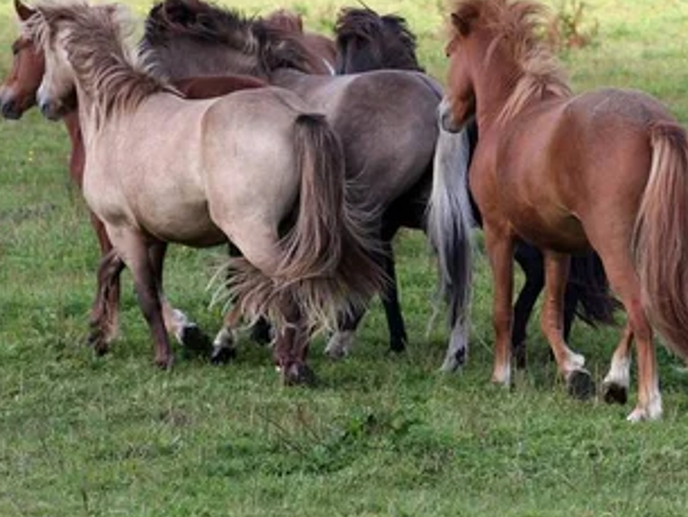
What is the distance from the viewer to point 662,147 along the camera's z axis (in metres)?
17.4

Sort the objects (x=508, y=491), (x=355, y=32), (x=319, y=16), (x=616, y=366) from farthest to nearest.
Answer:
(x=319, y=16), (x=355, y=32), (x=616, y=366), (x=508, y=491)

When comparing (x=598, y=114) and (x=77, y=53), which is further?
(x=77, y=53)

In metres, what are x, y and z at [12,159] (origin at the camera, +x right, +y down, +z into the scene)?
(-2.86, -0.86, 35.05)

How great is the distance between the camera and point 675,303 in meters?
17.4

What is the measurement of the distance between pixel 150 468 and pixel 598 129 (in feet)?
9.90

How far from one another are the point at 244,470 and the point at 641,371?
2.50 meters

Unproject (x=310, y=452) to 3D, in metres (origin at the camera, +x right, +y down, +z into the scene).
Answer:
(-0.14, 0.78, 16.35)

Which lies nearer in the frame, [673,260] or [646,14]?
[673,260]

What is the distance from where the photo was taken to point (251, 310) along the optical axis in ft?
64.7

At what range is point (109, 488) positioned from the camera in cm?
1576

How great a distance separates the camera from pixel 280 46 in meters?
23.8

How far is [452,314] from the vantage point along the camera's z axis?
21.4 metres

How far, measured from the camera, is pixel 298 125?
1944cm

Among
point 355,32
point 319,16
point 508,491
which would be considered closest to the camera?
point 508,491

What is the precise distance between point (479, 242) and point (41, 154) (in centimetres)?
864

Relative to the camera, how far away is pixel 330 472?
16069 millimetres

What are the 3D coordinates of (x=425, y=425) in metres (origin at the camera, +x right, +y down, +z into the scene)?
(0.35, 0.72, 17.45)

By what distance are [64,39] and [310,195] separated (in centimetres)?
285

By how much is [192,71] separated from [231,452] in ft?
23.9

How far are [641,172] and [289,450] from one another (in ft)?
7.19

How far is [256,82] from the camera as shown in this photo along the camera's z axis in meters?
22.3
